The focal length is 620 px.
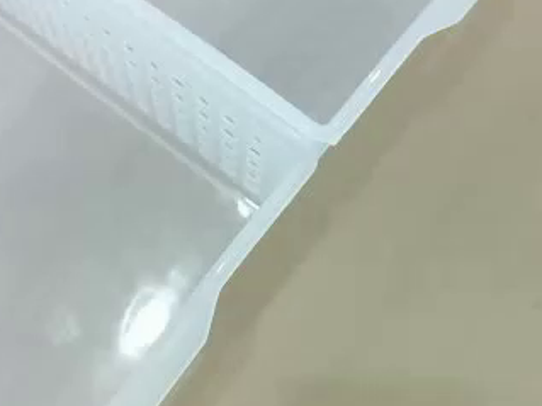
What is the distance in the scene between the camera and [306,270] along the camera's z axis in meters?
0.26

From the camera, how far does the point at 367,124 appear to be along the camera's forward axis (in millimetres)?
282

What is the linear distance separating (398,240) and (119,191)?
125mm

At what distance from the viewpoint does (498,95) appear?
28.7 centimetres

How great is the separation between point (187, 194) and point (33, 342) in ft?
0.31

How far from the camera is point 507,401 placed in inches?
9.85

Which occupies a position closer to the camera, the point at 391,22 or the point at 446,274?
the point at 446,274

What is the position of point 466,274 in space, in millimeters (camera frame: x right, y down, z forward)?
(87, 31, 265)

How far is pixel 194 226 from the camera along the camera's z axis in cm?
26.5

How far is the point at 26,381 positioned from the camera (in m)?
0.25

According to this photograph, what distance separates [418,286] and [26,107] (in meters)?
0.20

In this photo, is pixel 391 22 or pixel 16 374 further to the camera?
pixel 391 22

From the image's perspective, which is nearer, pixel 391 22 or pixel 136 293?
pixel 136 293

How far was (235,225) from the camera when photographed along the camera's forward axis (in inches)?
10.43

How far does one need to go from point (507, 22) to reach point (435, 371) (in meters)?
0.18

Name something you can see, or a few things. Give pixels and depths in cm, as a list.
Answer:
- basket rims (209, 289): 18.8 cm

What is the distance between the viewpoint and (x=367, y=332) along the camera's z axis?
0.26m

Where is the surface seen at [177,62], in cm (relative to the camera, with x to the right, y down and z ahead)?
(-3.4, -5.0, 21.5)
